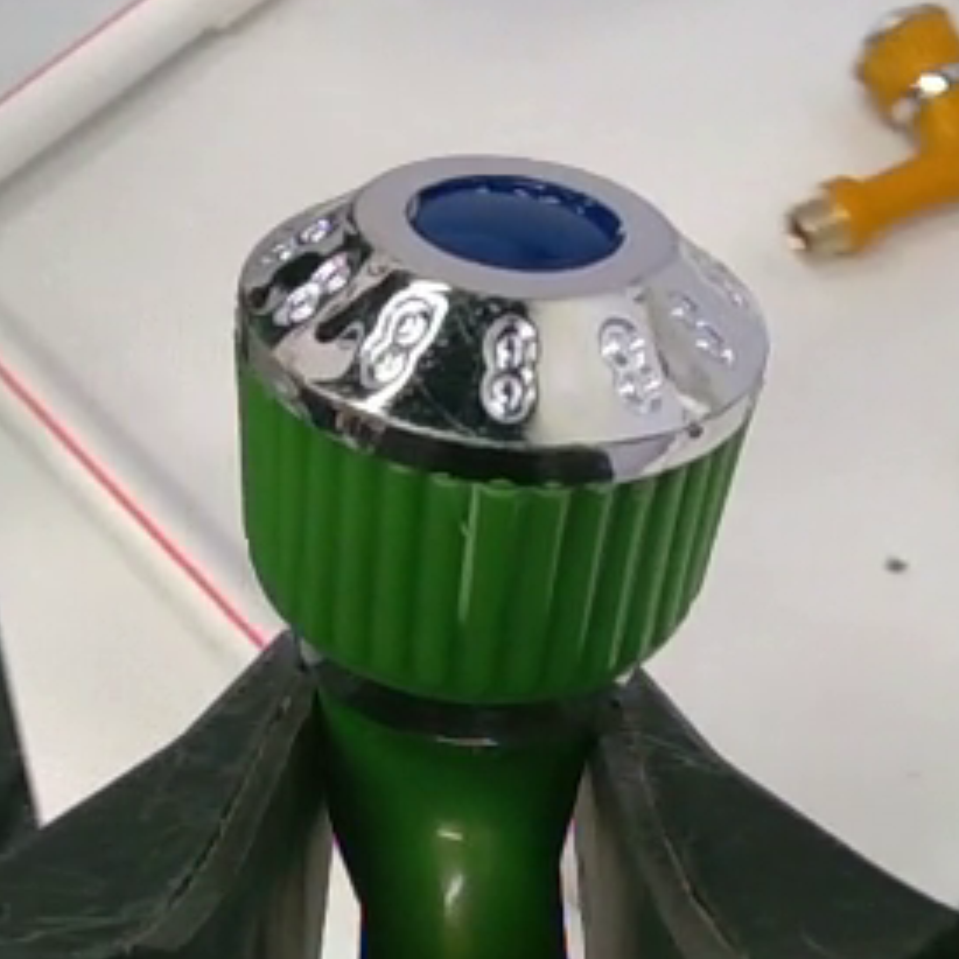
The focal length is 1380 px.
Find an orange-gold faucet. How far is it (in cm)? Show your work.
Position in the image: (918, 71)
Opposite edges: (943, 13), (958, 201)
Span in the image = √((958 - 943)² + (201 - 13)²) = 189 px
Actual span ≈ 6.7 cm
Depth = focal length × actual span / span in the image = 1380 × 6.7 / 189 = 48.9 cm
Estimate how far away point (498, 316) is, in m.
0.092
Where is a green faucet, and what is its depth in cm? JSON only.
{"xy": [498, 379], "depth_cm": 9.0}
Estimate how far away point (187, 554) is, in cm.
45.6
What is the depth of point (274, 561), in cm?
10.4
